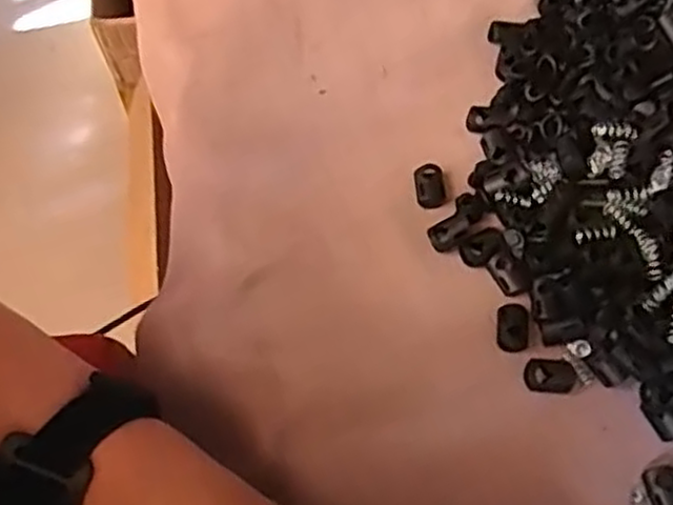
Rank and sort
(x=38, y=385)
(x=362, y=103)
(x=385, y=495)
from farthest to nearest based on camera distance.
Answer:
(x=362, y=103), (x=385, y=495), (x=38, y=385)

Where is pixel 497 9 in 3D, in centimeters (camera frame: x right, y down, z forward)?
(8.5, -12.7, 40.4)

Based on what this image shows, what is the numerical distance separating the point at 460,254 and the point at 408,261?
0.079 feet

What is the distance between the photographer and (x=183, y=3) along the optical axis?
403 millimetres

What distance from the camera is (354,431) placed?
1.037ft

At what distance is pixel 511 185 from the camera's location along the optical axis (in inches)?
13.97

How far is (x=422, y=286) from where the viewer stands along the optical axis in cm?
34.9

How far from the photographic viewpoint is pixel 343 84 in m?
0.393

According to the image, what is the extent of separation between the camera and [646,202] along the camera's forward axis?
0.329 metres

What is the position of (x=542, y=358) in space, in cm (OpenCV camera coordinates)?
(9.0, 4.6, 33.2)

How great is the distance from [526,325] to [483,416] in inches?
1.74

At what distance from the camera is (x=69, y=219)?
937mm

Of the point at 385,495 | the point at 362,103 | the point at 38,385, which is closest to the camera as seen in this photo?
the point at 38,385

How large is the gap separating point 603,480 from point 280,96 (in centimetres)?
23.5

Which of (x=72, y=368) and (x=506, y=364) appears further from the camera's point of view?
(x=506, y=364)

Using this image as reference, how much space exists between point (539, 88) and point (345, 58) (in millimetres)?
99

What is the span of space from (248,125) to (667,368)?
226mm

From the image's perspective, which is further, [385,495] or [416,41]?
[416,41]

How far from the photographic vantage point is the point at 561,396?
0.328 m

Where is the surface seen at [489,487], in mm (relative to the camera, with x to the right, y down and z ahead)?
(63, 96, 310)

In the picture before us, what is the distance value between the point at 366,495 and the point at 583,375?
108mm

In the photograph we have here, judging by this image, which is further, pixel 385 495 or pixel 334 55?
pixel 334 55

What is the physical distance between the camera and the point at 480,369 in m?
0.331
